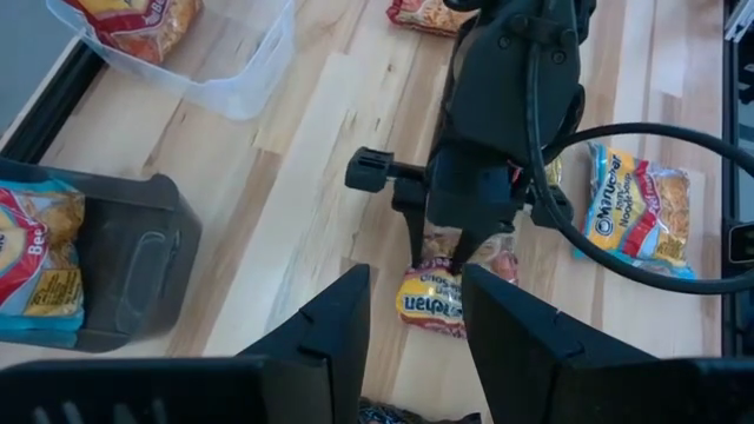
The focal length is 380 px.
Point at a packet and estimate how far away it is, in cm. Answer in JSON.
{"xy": [40, 205], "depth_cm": 31.5}
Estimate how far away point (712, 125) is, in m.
0.48
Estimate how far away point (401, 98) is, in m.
0.45
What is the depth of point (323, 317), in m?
0.07
